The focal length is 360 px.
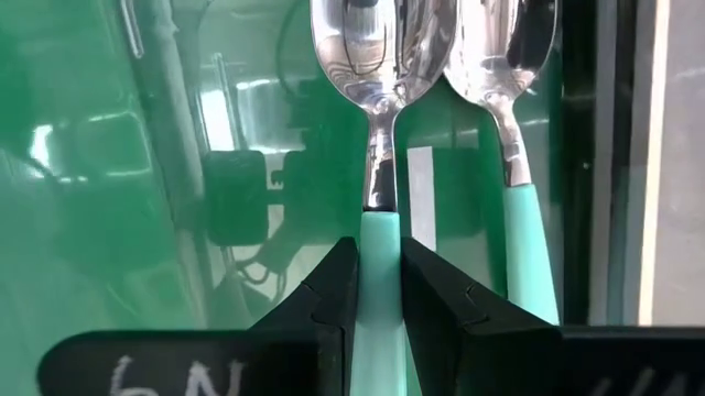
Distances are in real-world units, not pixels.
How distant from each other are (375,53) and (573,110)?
0.079m

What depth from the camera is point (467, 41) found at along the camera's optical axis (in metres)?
0.111

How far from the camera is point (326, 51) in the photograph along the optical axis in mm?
107

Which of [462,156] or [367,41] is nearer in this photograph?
[367,41]

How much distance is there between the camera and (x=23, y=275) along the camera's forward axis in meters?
0.140

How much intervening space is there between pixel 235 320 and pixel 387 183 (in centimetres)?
9.2

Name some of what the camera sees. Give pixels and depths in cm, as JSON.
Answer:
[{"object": "teal-handled spoon", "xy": [383, 131], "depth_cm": 10.8}]

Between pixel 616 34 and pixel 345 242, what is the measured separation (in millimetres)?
119

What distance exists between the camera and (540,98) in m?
0.130

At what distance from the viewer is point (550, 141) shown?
5.25 inches

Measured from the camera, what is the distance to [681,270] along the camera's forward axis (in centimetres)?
15.6

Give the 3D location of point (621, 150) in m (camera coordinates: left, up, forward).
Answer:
(-0.102, 0.017, 0.133)

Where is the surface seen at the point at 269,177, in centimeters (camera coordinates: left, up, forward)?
(3.1, 0.7, 13.9)

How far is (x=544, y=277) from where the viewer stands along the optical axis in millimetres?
124

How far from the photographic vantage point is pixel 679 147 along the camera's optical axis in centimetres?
14.7

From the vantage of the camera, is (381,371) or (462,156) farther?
(462,156)

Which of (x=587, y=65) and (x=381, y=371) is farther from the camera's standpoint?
(x=587, y=65)

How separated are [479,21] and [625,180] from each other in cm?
8.6
